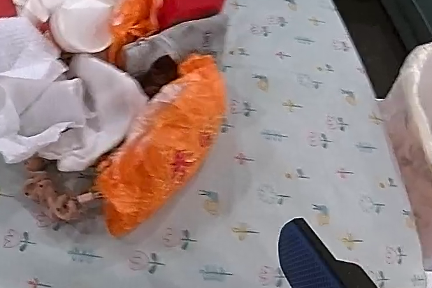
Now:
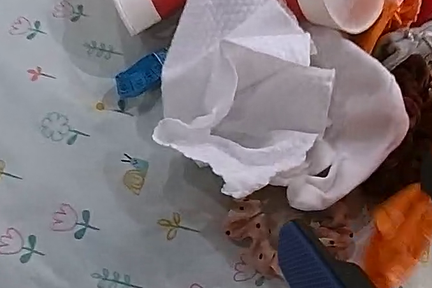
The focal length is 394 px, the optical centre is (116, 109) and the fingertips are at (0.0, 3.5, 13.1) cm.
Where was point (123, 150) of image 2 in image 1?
out of view
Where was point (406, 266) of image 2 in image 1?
[135, 199]
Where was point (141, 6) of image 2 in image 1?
out of view
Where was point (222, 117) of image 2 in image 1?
[17, 121]
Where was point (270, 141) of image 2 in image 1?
[43, 131]
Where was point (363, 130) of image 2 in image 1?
[112, 113]
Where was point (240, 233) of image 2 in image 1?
[33, 193]
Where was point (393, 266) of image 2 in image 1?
[123, 199]
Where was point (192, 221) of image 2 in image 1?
[8, 190]
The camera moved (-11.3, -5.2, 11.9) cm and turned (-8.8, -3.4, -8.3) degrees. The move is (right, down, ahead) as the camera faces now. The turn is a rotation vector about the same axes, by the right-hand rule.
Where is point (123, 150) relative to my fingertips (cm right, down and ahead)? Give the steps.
Match in image 1: out of view, so can't triangulate
Depth by eye ≈ 21.2 cm
Right of the camera = (x - centre x) × depth / focal length = (123 - 116) × 21.2 / 394 = 0.4 cm
Down from the camera = (y - centre y) × depth / focal length = (150 - 109) × 21.2 / 394 = 2.2 cm
From the fingertips = (right, down, depth) - fingertips = (0.4, 2.2, 21.2) - (0.0, 3.5, 13.1) = (0.4, -1.3, 8.1) cm
Is that point where the fingertips would close? no
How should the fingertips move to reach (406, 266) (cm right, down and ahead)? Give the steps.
Match in image 1: (135, 199)
Lens distortion: too large to triangulate
Depth by eye ≈ 13.6 cm
Right of the camera ≈ 13.6 cm
Down from the camera ≈ 7.3 cm
From the fingertips = (right, down, depth) - fingertips = (13.6, 7.3, 13.6) - (0.0, 3.5, 13.1) = (13.6, 3.8, 0.5) cm
Is that point where the fingertips would close? no
